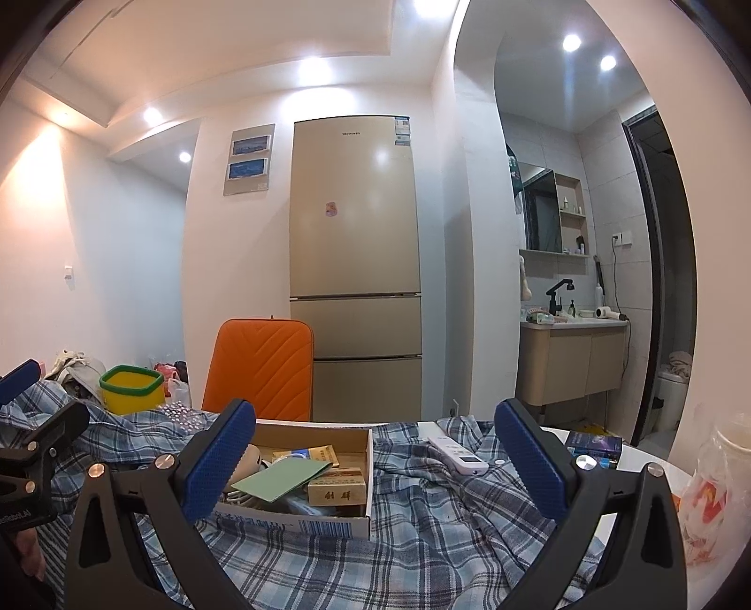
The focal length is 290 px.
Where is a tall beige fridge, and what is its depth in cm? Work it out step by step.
Position in the image: (353, 208)
Edges: (290, 270), (419, 267)
Size in pixels = sqrt((419 - 290)^2 + (270 - 267)^2) = 129 px
Actual size: about 51.2 cm
Depth = focal length * actual size / size in pixels = 290 * 51.2 / 129 = 115.1 cm
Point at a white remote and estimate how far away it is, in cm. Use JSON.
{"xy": [465, 462], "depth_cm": 30.3}
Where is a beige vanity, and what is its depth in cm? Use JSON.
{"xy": [567, 361], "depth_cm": 122.5}
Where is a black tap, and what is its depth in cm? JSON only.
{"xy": [556, 308], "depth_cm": 159.2}
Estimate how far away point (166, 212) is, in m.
2.643
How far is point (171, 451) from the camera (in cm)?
31.4
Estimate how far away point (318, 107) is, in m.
1.541
